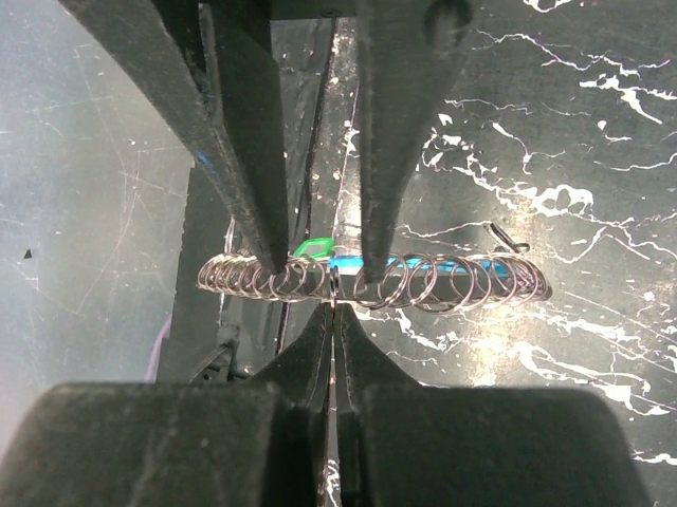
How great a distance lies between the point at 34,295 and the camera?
1.571 ft

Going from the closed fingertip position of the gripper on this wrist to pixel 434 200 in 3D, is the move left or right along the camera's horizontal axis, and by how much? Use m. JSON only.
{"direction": "right", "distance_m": 0.082}

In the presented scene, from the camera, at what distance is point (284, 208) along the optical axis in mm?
133

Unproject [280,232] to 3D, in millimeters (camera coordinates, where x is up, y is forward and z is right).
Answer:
(8, 131, -18)

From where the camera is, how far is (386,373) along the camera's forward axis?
85 millimetres

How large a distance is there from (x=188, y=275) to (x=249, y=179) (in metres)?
0.344

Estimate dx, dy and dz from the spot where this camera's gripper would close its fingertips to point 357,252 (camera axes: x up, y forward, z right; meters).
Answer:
(0.024, 0.225, 0.018)

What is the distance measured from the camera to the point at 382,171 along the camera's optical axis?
9.3 centimetres

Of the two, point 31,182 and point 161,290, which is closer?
point 161,290

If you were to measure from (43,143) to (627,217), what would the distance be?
0.577m

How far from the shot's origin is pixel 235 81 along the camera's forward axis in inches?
3.64

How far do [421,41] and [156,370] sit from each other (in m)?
0.456

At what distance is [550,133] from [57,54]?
500mm

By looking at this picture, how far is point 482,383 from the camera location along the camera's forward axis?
354 mm

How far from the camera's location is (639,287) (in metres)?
0.317

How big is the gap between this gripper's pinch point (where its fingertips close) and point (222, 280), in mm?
62

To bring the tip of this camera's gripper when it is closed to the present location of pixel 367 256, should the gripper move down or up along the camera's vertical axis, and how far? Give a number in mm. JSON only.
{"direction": "up", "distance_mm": 20}

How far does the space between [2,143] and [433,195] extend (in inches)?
19.28

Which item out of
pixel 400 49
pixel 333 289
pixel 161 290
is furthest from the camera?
pixel 161 290

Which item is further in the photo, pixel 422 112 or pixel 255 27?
pixel 255 27

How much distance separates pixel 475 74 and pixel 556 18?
0.070 m

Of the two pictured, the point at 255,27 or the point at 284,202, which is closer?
the point at 255,27

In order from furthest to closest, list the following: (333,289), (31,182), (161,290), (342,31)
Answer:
1. (31,182)
2. (161,290)
3. (342,31)
4. (333,289)

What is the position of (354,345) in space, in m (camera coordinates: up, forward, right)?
(-0.022, 0.101, 0.004)

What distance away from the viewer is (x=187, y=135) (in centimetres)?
9.3

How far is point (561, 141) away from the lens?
32.3cm

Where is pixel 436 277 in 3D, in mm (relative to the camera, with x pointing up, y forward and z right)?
(-7, 145, 34)
